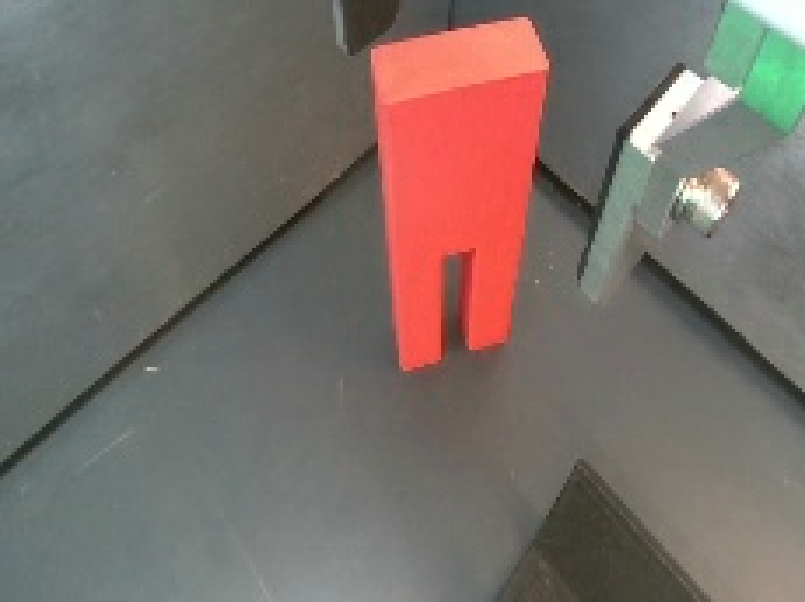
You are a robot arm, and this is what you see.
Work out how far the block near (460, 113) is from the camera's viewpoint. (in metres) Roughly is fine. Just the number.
0.20

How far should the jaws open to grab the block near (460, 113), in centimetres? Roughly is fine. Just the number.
6

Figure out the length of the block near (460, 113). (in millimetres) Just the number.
150

